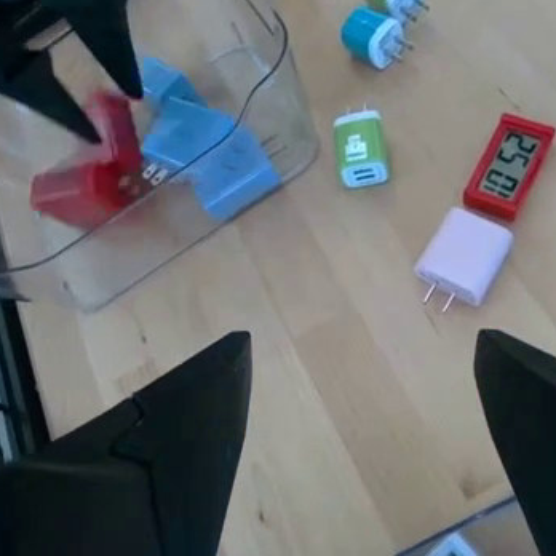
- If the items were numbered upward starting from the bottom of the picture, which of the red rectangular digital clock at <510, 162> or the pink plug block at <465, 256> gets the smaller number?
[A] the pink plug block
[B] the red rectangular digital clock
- [A] the pink plug block
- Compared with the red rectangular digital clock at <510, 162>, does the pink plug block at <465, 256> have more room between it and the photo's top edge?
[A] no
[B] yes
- [B] yes
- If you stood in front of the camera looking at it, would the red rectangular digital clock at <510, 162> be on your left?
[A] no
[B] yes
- [B] yes
